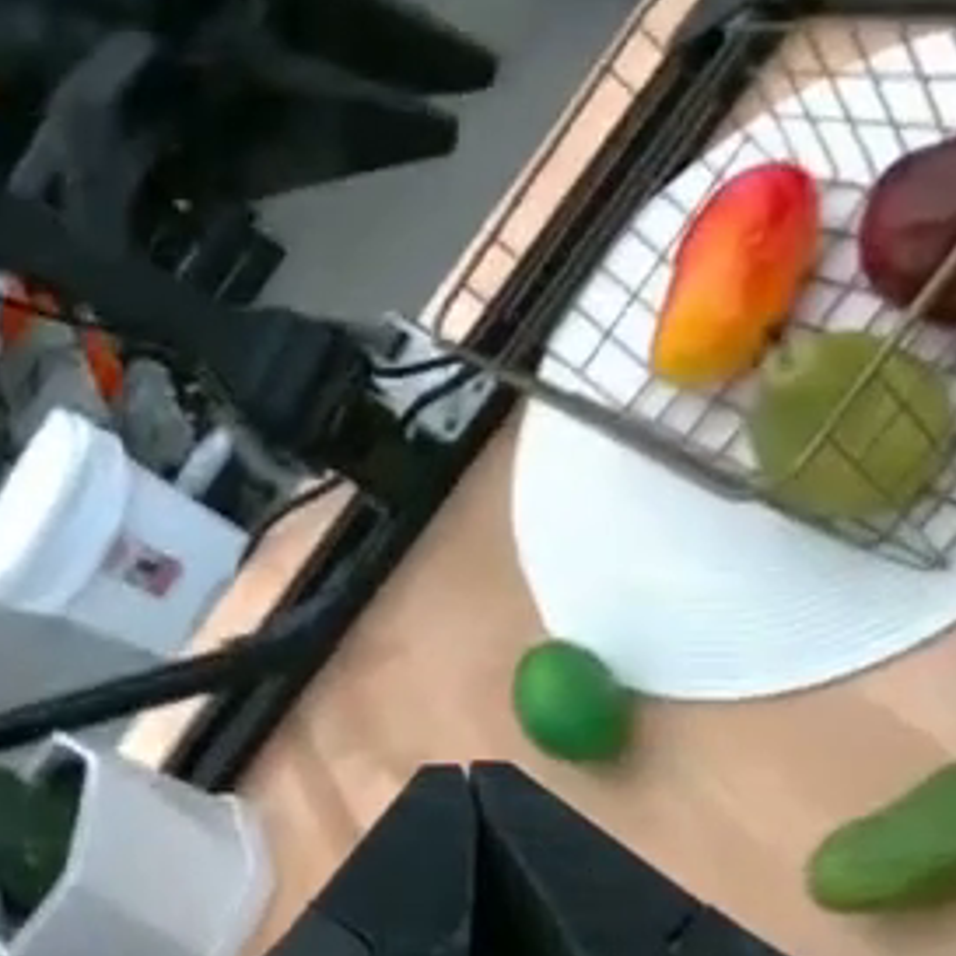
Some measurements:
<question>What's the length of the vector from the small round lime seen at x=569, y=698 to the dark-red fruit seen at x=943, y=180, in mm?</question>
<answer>Roughly 262 mm in a straight line.</answer>
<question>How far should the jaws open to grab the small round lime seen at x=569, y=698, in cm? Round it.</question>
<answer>Roughly 5 cm.</answer>
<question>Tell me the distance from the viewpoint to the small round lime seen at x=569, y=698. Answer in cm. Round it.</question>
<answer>It's roughly 52 cm from the lens.</answer>
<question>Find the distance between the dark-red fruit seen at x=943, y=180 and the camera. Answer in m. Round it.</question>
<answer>Roughly 0.45 m.</answer>
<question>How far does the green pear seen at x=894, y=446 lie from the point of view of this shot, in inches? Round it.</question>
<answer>Somewhere near 18 in.</answer>
